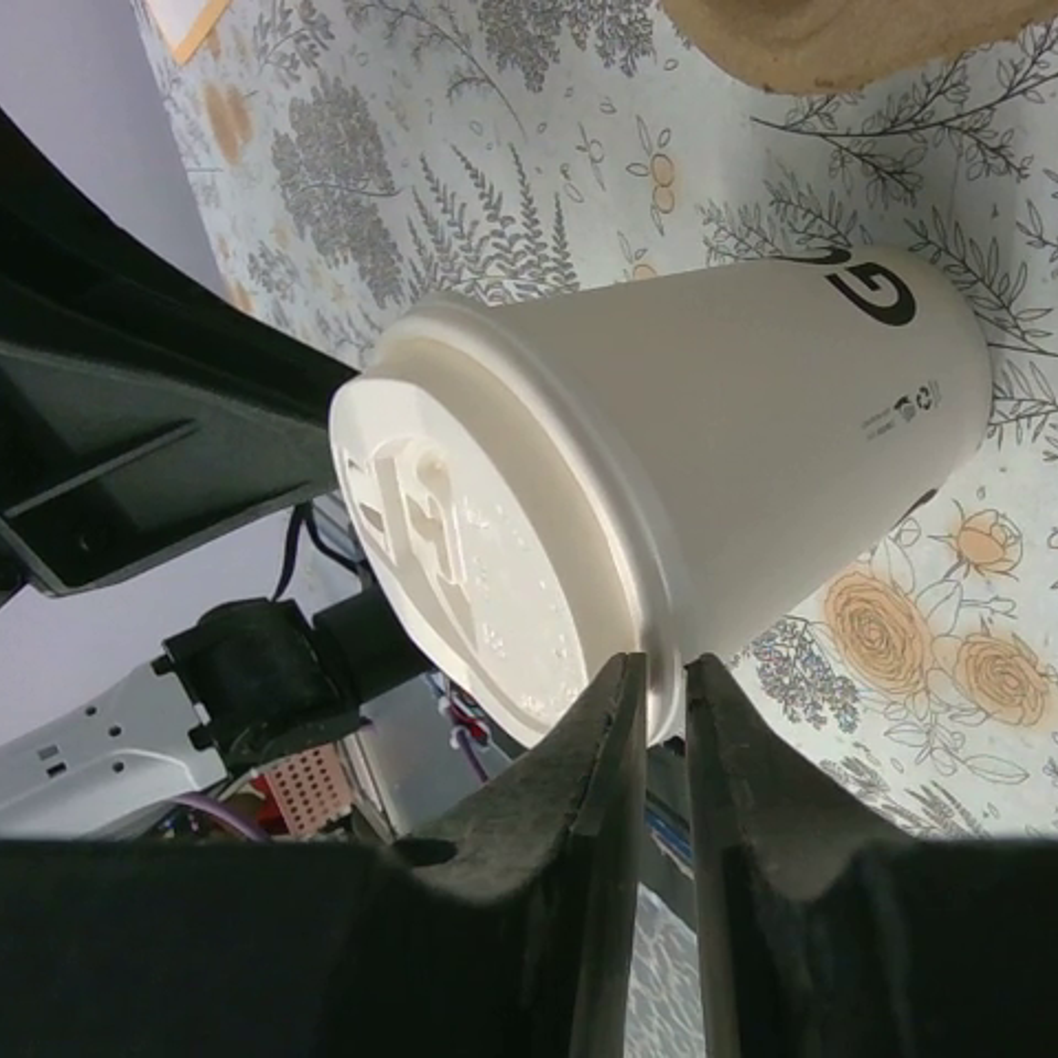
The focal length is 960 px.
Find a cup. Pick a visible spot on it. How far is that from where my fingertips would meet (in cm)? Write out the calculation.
Where the fingertips would meet: at (664, 657), depth ≈ 14.9 cm
Cup: at (638, 450), depth ≈ 14.6 cm
Forward = object depth − fingertip depth = 14.6 − 14.9 = -0.3 cm
Right of the fingertips ≈ -0.4 cm
Down from the fingertips ≈ -3.2 cm
Total distance = √(forward² + right² + down²) = √((-0.3)² + (-0.4)² + (-3.2)²) = 3.2 cm
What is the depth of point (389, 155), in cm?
40.4
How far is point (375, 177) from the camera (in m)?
0.419
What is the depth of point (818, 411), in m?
0.171
